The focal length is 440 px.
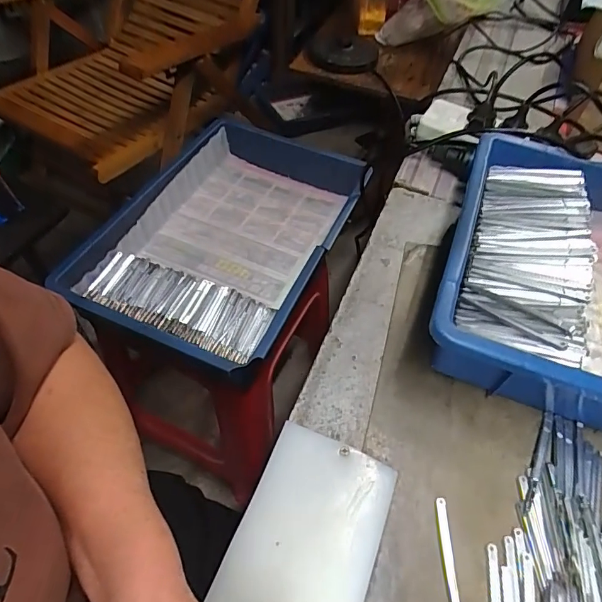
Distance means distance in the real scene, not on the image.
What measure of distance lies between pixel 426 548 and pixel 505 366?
0.139 metres

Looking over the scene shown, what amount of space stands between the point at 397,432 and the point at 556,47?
71.6 cm

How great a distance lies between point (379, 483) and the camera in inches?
12.92

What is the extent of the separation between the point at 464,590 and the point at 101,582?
8.98 inches

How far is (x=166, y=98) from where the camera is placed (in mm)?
1109

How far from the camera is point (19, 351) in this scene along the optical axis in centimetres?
24.3

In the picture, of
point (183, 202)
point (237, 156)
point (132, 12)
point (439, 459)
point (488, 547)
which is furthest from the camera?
point (132, 12)

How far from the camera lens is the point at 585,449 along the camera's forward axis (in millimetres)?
351

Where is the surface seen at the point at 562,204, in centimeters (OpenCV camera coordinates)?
(23.4, -8.6, 39.8)

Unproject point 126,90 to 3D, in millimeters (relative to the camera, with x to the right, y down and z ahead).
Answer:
(-433, -522, 1100)

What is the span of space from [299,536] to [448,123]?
47.2 cm

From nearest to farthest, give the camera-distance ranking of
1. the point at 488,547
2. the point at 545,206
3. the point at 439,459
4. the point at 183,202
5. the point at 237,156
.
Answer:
the point at 488,547
the point at 439,459
the point at 545,206
the point at 183,202
the point at 237,156

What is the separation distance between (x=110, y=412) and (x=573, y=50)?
0.848 metres

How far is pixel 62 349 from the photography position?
28.3 cm

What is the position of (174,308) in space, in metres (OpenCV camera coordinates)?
(-0.158, 0.009, 0.552)

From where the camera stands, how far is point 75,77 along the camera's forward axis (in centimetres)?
109.1

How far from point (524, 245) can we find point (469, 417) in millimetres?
153

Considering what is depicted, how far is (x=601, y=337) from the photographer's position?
16.09 inches

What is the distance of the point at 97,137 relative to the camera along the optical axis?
3.215ft

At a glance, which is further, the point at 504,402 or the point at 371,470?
the point at 504,402

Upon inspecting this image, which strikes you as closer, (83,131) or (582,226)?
(582,226)

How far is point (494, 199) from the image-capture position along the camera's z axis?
0.437m

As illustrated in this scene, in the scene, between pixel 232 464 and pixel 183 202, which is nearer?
pixel 183 202
